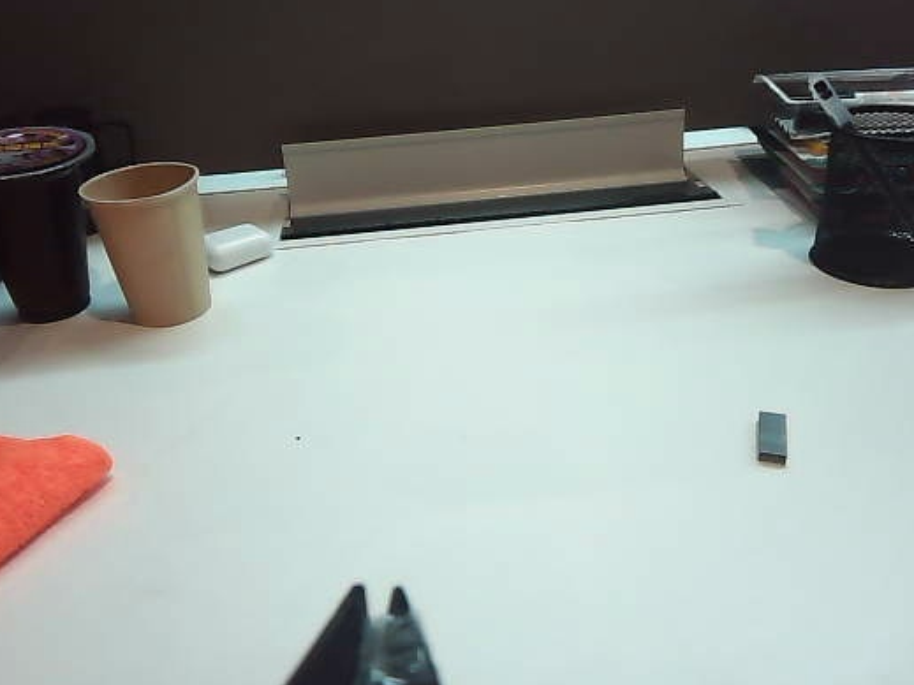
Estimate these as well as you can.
From the image, estimate how long the paper cup near x=148, y=242 really is. Answer in centimetres. Digits only.

11

How long would a straight line from the staples near x=773, y=439 to the paper cup near x=148, y=242 be? Answer in centimetres. Digits only.

38

Give the depth of the staples near x=773, y=439 relative to the camera. Answer in centimetres. Digits only.

38

Estimate how far from the lens the paper cup near x=148, y=242 is. Answer in centimetres. Digits only.

50

